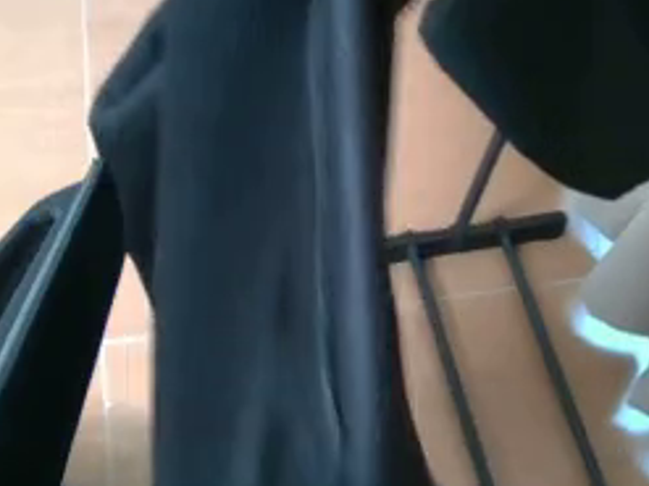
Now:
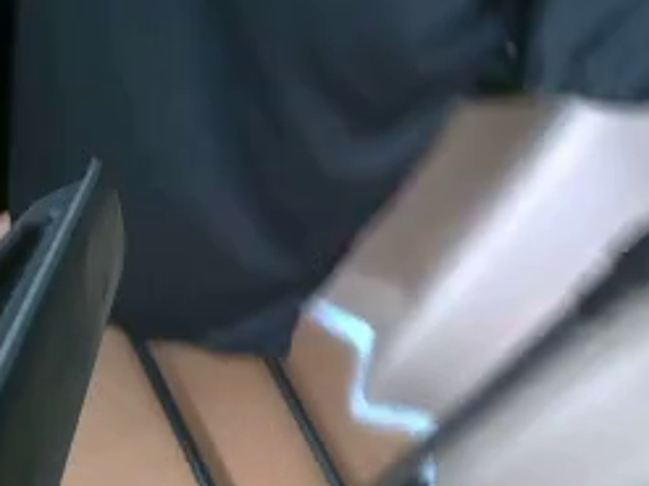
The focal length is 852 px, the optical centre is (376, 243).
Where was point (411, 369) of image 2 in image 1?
out of view
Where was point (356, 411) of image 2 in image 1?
out of view
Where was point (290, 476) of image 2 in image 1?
out of view
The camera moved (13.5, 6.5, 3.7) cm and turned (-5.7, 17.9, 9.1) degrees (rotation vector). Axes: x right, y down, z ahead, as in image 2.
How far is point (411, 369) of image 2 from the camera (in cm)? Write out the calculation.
Match in image 1: out of view, so can't triangulate
Depth ~ 110.6 cm
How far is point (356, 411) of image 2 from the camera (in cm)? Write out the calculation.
Match in image 1: out of view, so can't triangulate
Depth ~ 120.2 cm
